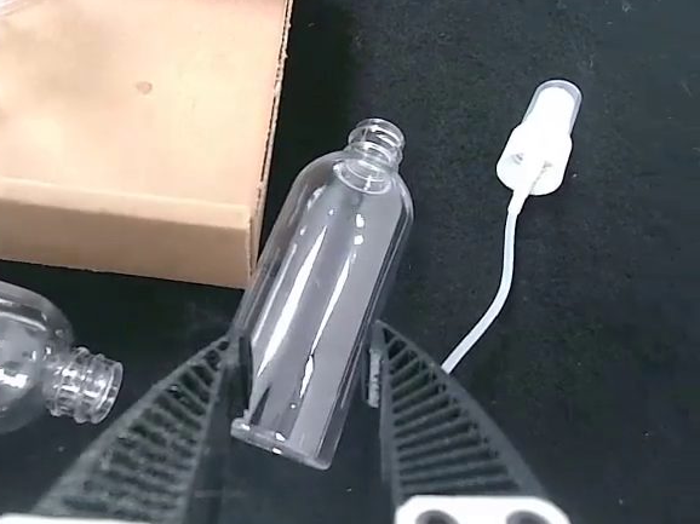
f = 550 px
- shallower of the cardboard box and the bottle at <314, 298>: the bottle
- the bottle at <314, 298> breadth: 4 centimetres
